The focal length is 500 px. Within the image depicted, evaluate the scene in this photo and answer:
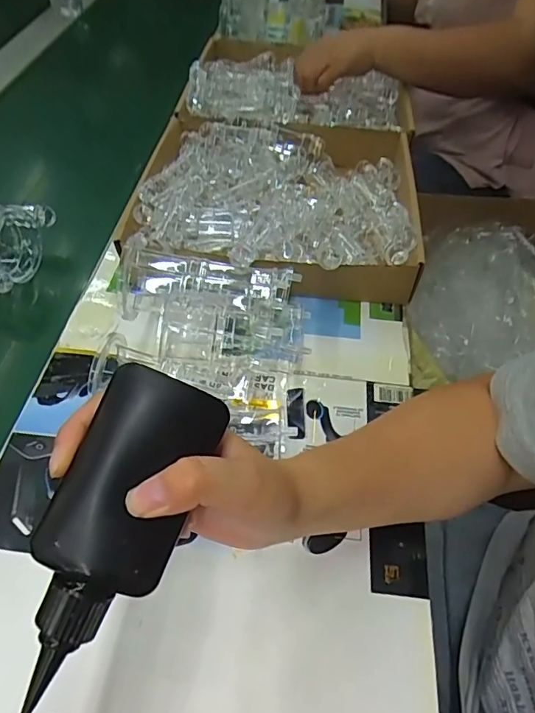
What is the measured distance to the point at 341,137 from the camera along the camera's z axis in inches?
25.35

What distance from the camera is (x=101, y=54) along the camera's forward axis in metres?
1.132

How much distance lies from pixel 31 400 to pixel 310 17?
0.795 m

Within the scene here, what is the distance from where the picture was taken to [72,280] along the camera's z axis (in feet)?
2.029

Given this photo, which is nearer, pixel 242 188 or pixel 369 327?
pixel 369 327

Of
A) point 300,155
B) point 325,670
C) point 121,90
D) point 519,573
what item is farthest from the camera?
point 121,90

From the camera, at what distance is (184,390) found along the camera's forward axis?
22.1 cm

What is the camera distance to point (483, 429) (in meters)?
0.357

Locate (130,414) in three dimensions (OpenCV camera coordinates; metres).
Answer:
(-0.057, 0.024, 0.210)

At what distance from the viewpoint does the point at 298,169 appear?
2.086ft

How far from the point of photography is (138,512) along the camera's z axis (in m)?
0.203

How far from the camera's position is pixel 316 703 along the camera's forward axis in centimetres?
29.9

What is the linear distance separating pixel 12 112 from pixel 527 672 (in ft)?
4.841

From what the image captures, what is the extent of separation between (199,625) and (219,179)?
465 millimetres

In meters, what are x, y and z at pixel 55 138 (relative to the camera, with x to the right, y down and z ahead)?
(-0.549, -0.565, 1.303)

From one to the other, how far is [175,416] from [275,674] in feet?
0.653

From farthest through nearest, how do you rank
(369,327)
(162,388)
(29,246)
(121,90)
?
1. (121,90)
2. (29,246)
3. (369,327)
4. (162,388)

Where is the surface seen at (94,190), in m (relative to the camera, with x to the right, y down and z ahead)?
(-0.485, -0.466, 1.407)

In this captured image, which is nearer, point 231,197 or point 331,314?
point 331,314

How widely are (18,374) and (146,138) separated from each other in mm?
864

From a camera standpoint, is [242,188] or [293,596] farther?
[242,188]

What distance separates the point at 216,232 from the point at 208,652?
1.199ft

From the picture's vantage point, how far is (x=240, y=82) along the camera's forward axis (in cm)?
71.6
